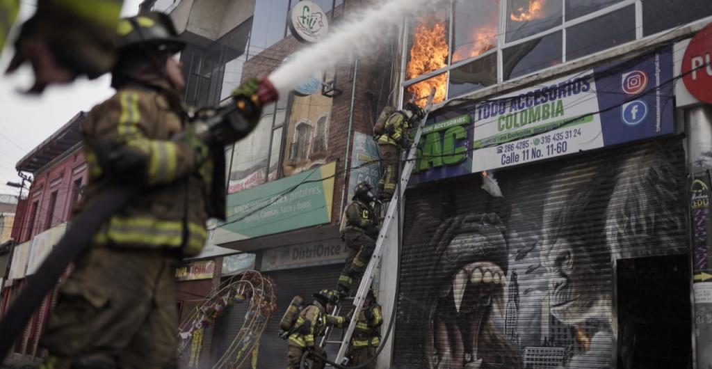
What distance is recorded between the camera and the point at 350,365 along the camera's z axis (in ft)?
34.1

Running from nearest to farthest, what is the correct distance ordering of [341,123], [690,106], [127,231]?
[127,231], [690,106], [341,123]

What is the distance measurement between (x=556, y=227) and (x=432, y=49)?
4586 mm

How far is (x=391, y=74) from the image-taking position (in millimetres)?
12891

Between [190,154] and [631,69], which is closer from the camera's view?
[190,154]

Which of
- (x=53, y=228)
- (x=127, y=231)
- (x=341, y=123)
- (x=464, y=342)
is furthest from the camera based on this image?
(x=53, y=228)

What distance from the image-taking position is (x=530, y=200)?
31.2 feet

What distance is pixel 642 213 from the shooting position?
8.11 metres

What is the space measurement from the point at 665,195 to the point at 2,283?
32.2 m

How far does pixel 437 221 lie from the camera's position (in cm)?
1090

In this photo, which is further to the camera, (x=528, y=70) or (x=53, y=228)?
(x=53, y=228)

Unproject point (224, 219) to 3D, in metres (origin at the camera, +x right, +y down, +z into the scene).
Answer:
(-0.64, 0.17, 3.16)

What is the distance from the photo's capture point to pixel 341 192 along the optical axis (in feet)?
40.7

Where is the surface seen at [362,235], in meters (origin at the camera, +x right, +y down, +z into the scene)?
(0.11, 0.84, 10.70)

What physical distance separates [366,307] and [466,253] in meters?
1.90

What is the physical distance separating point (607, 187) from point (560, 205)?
0.72 meters

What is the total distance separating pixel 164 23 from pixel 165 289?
4.02 ft

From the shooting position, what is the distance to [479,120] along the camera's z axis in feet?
34.0

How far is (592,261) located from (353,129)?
18.9ft

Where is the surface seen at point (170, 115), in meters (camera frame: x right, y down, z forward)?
(-0.84, -0.31, 2.93)

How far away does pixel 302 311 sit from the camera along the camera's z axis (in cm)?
987

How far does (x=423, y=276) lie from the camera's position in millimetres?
10805

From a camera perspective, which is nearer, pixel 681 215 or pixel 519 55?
pixel 681 215
